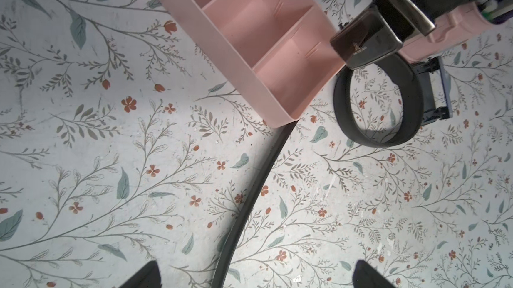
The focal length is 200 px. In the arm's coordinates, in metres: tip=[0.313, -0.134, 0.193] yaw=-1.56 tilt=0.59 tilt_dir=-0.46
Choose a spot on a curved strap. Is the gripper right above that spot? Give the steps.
Curved strap: at (229, 247)
Spot straight below the gripper: (217, 205)
Error right in the image ≈ 0.013 m
Error up in the image ≈ -0.046 m
Image right, in the arm's axes = (cos(yaw), sin(yaw)) = (cos(-1.56), sin(-1.56)) = (0.011, -1.000)
Image up, in the arm's axes = (-sin(yaw), cos(yaw)) = (1.000, 0.011)
Move = error right × image right + error up × image up = 0.013 × (0.011, -1.000) + (-0.046) × (1.000, 0.011) = (-0.046, -0.014) m
New position = tip + move = (0.313, -0.134) + (-0.046, -0.014) = (0.267, -0.148) m
Distance to move = √((-0.046)² + (-0.014)²) = 0.048 m
Lined up (within 0.02 m)? 0.048 ≥ 0.02, so no
